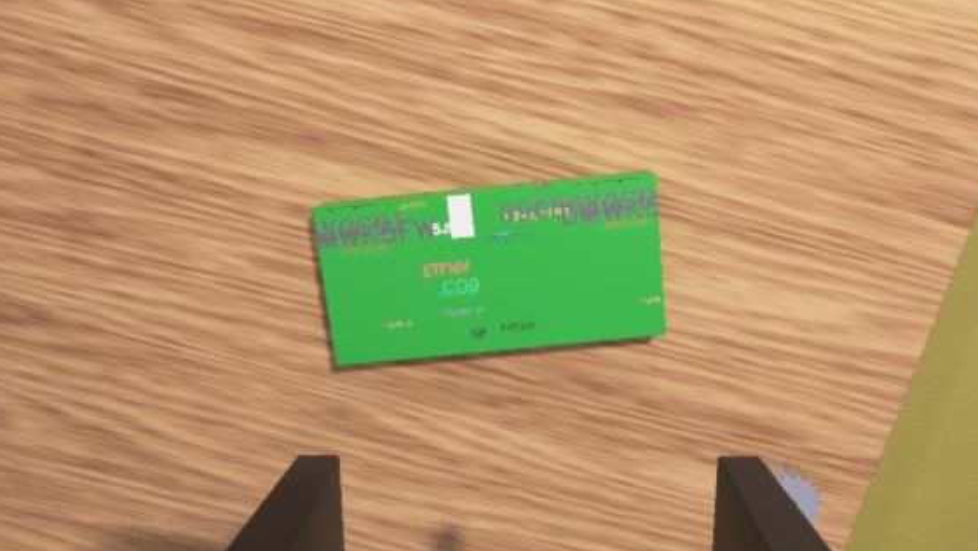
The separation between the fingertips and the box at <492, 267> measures 239 mm.
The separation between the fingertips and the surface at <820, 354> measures 315 mm.
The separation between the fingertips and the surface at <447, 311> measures 244 mm.
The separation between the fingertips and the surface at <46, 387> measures 386 mm.
